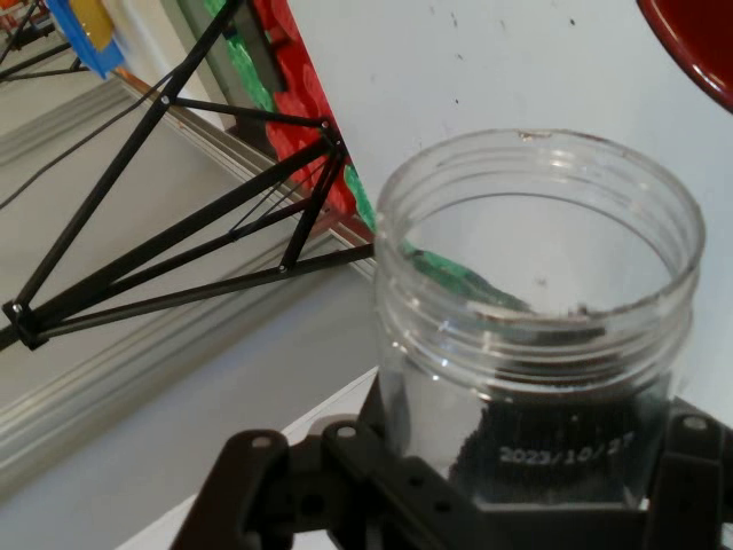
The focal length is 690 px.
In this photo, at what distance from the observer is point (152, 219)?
154.7 cm

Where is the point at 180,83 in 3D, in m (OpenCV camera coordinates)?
(-0.211, -0.219, 0.793)

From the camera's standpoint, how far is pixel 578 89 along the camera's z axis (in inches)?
14.85

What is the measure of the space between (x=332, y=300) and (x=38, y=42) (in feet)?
8.338

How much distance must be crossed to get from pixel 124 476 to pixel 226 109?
47.6cm

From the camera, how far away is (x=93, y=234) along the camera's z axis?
1584 millimetres

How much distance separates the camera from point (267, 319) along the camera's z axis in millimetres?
1041

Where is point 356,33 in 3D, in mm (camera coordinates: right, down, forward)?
(-8, -198, 568)

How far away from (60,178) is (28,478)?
1.232 metres

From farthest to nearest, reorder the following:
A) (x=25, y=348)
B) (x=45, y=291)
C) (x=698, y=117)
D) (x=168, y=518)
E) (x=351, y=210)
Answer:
1. (x=45, y=291)
2. (x=25, y=348)
3. (x=351, y=210)
4. (x=168, y=518)
5. (x=698, y=117)

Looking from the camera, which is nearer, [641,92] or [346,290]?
[641,92]

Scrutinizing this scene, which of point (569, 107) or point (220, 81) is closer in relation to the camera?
point (569, 107)

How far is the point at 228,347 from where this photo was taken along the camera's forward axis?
3.342 ft

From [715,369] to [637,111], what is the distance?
16.7 centimetres

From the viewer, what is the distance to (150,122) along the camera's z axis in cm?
80.4

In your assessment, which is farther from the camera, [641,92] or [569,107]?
[569,107]

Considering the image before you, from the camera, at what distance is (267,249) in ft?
3.601

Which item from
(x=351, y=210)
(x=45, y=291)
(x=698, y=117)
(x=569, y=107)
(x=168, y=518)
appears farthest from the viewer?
(x=45, y=291)

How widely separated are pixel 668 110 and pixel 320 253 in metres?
0.776

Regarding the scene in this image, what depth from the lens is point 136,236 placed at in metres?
1.503

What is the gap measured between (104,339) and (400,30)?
0.741 meters

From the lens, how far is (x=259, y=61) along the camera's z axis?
3.138 ft

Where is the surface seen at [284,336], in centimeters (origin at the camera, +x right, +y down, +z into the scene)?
(-11.7, 8.8, 99.6)
